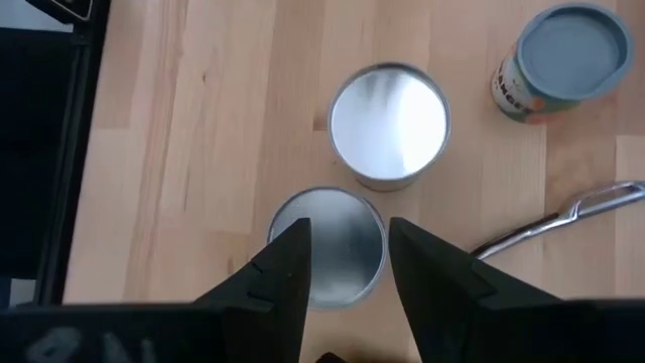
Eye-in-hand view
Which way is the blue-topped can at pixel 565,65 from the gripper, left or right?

right

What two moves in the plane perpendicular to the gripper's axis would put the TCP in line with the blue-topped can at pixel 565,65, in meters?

0.151 m right / 0.053 m up

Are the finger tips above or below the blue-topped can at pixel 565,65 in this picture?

below

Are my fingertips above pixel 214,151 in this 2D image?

no

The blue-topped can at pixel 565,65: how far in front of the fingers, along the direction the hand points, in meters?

0.131 m

